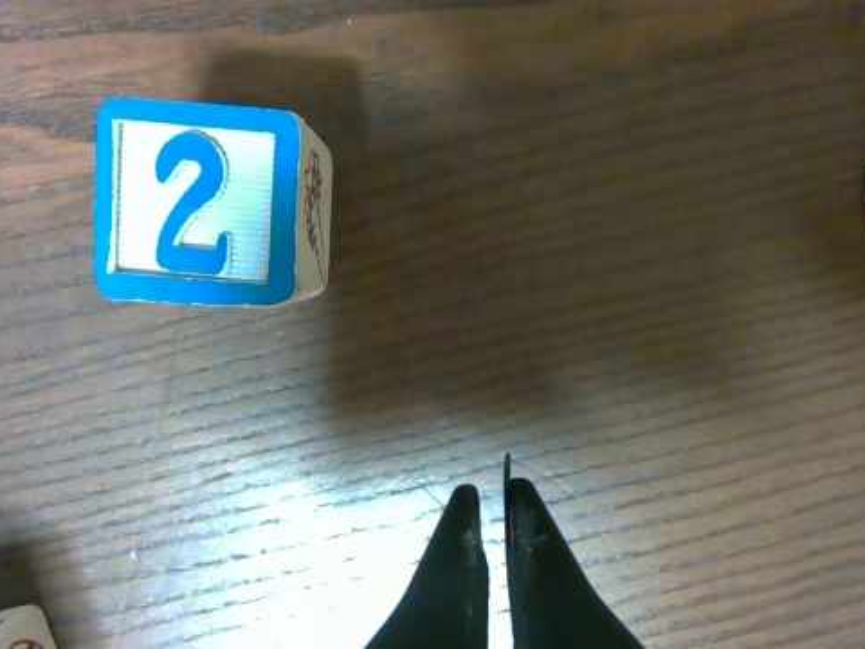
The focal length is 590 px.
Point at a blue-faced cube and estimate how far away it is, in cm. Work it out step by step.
Location: (217, 172)
Edges: (208, 303), (217, 105)
Apparent span = sqrt((217 - 208)^2 + (303 - 105)^2) = 198 px
Physical span ≈ 2.9 cm
Distance from the camera = focal length * physical span / apparent span = 590 * 2.9 / 198 = 8.6 cm
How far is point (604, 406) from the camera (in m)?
0.126
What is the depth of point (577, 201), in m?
0.122
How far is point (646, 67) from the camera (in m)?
0.121
